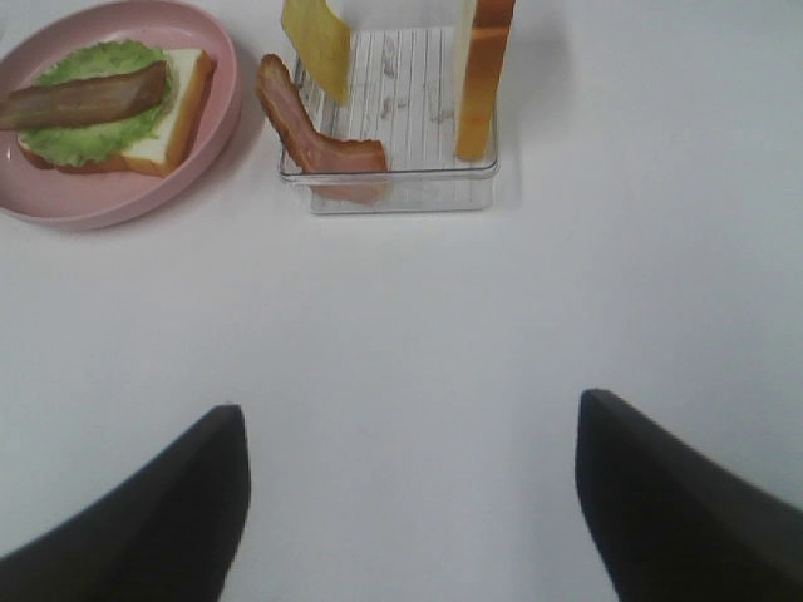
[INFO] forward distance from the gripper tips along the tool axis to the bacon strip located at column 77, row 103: 37.4 centimetres
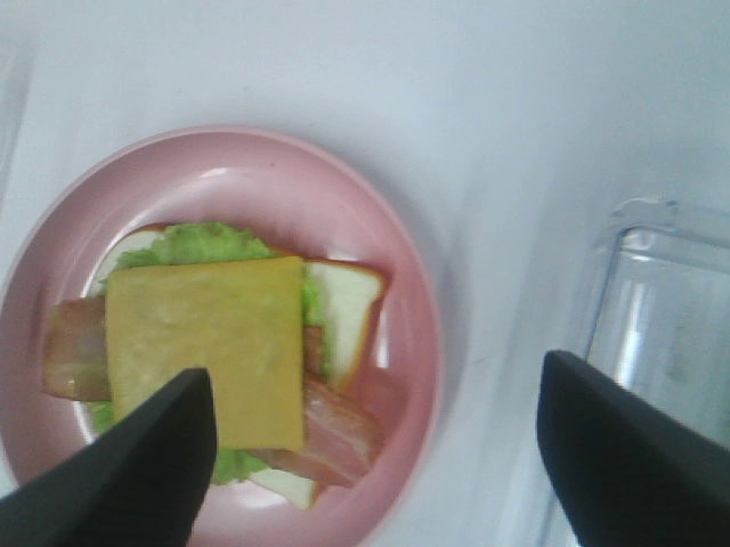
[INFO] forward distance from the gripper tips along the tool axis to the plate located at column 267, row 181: 17.4 centimetres
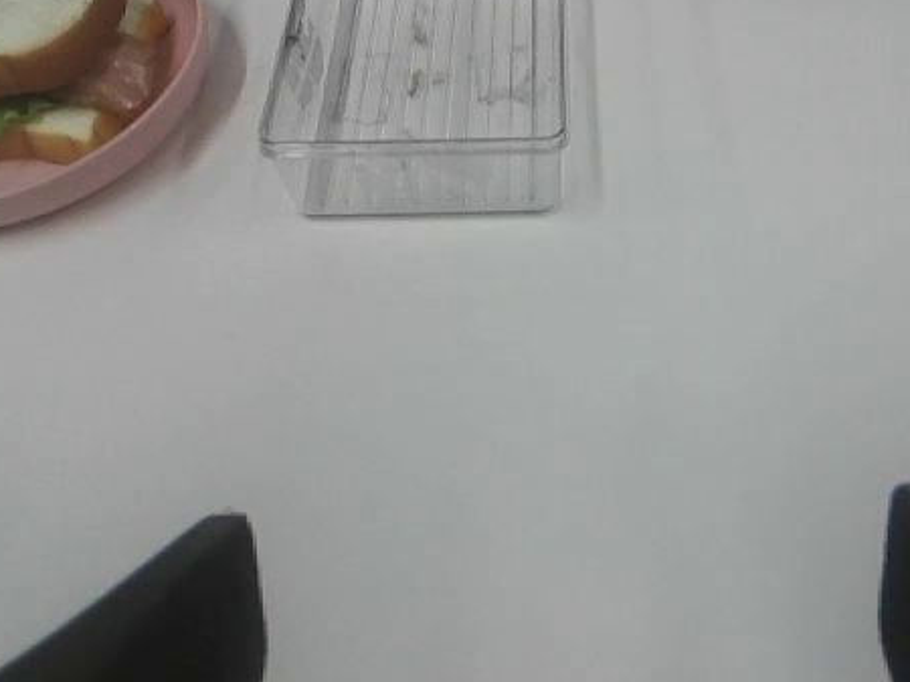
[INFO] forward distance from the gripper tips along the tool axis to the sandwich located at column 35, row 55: 37.5 centimetres
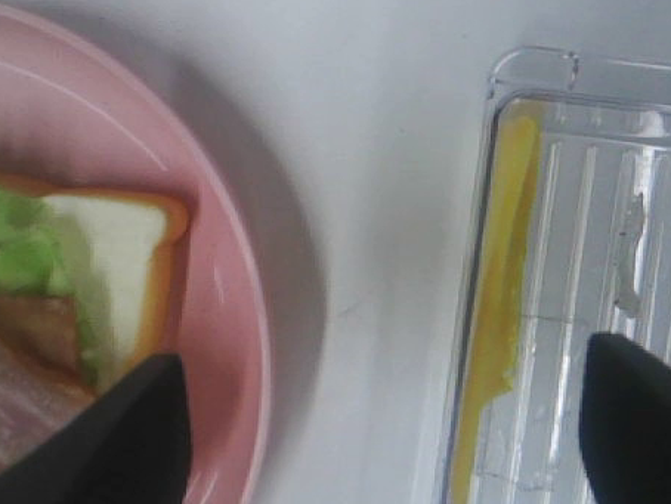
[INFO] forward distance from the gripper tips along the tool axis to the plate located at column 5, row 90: 13.3 centimetres
